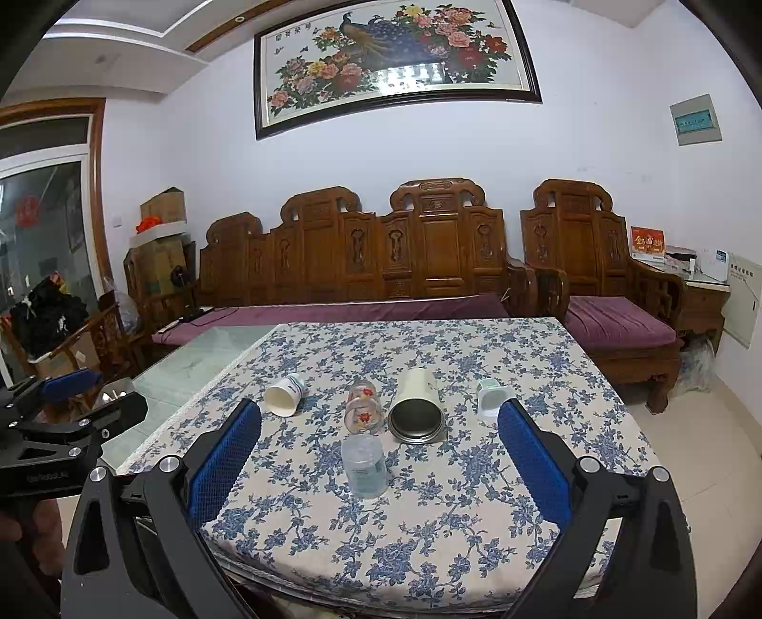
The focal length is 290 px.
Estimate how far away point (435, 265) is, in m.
1.54
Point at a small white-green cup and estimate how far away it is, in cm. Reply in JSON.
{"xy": [493, 396], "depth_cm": 47.4}
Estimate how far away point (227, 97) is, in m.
1.52
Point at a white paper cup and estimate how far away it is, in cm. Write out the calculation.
Position in the image: (285, 394)
Edges: (276, 382), (296, 412)
Apparent span = sqrt((296 - 276)**2 + (412 - 382)**2) = 36 px
True span ~ 6.9 cm
Depth = focal length * true span / apparent span = 290 * 6.9 / 36 = 55.6 cm
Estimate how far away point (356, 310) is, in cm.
148.6
